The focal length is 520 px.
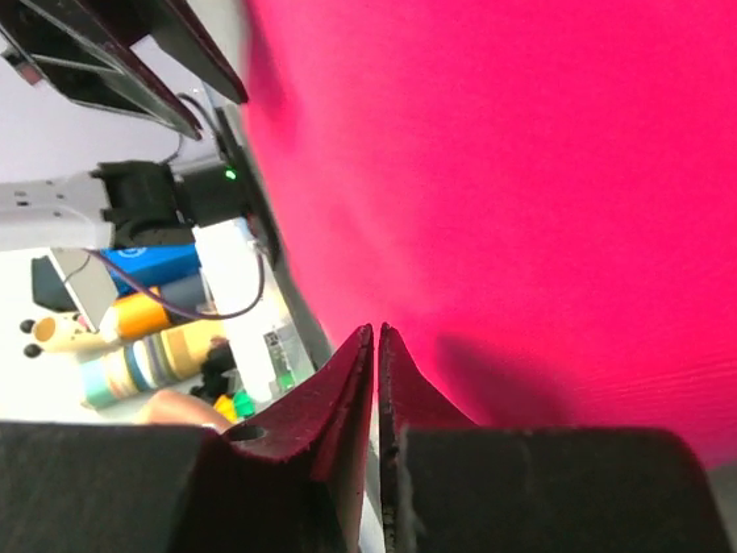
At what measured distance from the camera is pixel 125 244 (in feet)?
1.74

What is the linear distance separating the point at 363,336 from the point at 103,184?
0.47 metres

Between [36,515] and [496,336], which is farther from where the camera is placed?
[496,336]

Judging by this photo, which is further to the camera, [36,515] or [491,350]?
[491,350]

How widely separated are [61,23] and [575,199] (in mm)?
204

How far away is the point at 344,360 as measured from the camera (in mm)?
114

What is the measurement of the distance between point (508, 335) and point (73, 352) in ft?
9.63

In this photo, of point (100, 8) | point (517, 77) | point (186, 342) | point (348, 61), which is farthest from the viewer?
point (186, 342)

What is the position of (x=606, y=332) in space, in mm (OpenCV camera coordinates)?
(44, 10, 94)

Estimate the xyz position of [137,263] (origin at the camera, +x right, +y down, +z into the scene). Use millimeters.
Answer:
(-1170, -64, 2678)

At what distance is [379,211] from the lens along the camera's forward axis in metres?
0.17

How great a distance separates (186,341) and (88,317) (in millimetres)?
1564

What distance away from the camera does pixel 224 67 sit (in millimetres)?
223

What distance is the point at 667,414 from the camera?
87mm

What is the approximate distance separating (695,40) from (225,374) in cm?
273.4

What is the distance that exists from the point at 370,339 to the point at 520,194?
0.182 ft

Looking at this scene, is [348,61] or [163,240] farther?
[163,240]

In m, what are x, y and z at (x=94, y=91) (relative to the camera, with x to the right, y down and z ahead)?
(-0.124, -0.084, 0.239)

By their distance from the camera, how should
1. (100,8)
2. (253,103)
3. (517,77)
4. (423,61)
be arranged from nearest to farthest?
1. (517,77)
2. (423,61)
3. (100,8)
4. (253,103)

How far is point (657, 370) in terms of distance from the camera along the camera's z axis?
0.280 ft

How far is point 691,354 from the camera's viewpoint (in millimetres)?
78

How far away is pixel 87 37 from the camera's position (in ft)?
0.66

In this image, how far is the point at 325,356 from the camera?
459 mm
